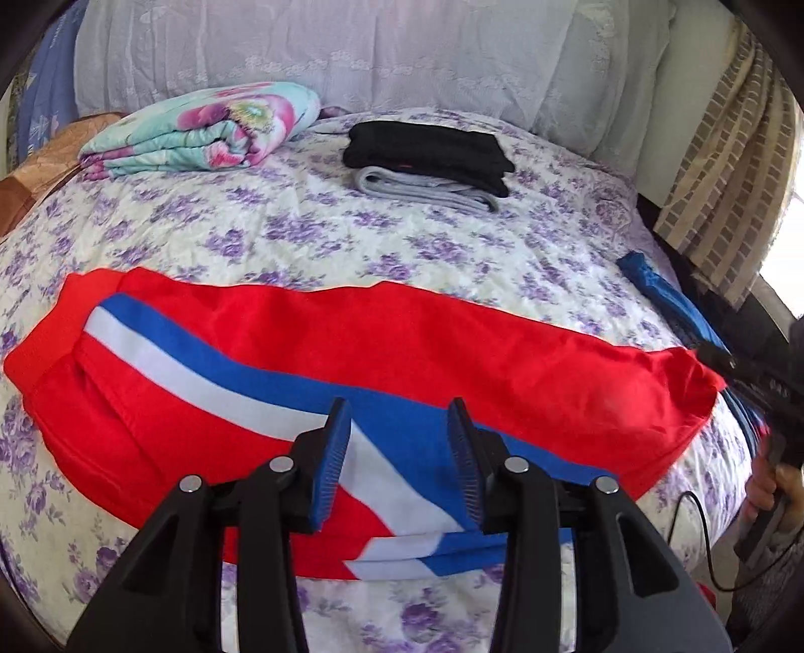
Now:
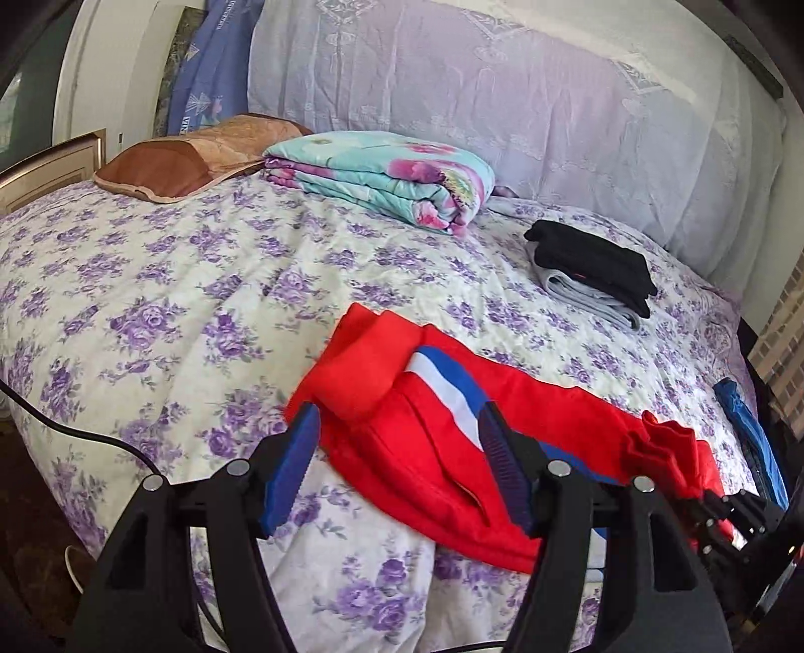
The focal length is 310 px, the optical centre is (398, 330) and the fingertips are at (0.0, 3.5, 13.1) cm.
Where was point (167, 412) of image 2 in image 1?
out of view
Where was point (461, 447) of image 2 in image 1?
[149, 406]
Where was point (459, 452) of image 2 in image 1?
[147, 413]
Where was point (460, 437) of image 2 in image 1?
[149, 394]
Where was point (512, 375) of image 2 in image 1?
[243, 297]
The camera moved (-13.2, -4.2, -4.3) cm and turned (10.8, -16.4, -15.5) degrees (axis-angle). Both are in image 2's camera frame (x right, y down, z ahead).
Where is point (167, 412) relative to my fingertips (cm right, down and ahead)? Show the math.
In image 1: out of view, so can't triangulate
Estimated depth ≈ 14.3 cm
Right of the camera ≈ -13.8 cm
Down from the camera ≈ 4.9 cm
From the fingertips = (right, down, depth) − fingertips = (-13.8, 4.9, 14.3) − (0.0, 3.5, 13.1) = (-13.8, 1.4, 1.2) cm
Between the fingers? no
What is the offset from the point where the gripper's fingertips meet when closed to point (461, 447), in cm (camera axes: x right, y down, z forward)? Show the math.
In image 1: (149, 406)
Lens distortion: too large to triangulate
Estimated depth ≈ 18.2 cm
Right of the camera ≈ 4.0 cm
Down from the camera ≈ 7.4 cm
From the fingertips = (right, down, depth) − fingertips = (4.0, 7.4, 18.2) − (0.0, 3.5, 13.1) = (4.0, 3.9, 5.1) cm
Between the fingers? no
